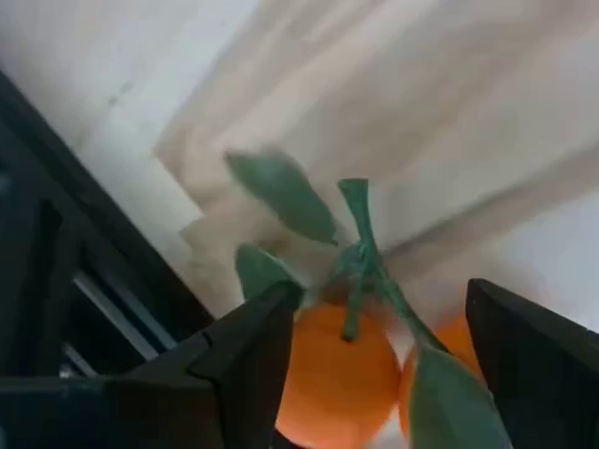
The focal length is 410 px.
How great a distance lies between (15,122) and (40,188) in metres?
0.026

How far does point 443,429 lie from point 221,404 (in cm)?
7.5

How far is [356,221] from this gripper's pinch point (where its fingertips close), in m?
0.029

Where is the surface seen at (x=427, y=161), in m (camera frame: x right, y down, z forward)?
(0.037, -0.018, 0.112)

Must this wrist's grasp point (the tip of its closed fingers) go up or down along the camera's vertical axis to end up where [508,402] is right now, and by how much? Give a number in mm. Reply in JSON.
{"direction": "down", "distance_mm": 17}

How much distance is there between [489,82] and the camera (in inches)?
3.85

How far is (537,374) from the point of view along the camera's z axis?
0.069m

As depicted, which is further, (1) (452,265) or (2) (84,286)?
(2) (84,286)

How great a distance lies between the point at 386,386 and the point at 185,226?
0.092 metres

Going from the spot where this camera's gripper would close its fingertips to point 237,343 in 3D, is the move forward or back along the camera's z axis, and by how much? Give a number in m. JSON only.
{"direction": "back", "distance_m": 0.037}

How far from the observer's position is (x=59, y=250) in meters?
0.148

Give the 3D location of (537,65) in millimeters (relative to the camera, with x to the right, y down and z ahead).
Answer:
(58, -39, 92)

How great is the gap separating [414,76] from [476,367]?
0.270 feet

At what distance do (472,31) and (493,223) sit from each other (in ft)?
0.171

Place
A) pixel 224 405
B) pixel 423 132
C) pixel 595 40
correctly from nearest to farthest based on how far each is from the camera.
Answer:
1. pixel 224 405
2. pixel 595 40
3. pixel 423 132

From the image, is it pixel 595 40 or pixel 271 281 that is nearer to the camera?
pixel 595 40

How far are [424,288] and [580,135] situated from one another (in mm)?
63

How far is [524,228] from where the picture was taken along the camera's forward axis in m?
0.109

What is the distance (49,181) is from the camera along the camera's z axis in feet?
0.499

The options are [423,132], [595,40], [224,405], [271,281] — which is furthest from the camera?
[271,281]

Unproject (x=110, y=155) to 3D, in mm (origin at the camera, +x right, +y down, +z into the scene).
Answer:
(-69, -25, 156)

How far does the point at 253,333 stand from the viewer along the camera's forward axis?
7.5 cm

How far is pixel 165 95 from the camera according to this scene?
0.447ft

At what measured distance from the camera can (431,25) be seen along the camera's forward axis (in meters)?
0.098

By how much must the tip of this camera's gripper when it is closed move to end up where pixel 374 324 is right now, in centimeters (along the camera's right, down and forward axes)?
(0.3, 1.3, 2.3)

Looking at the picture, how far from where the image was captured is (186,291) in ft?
0.555
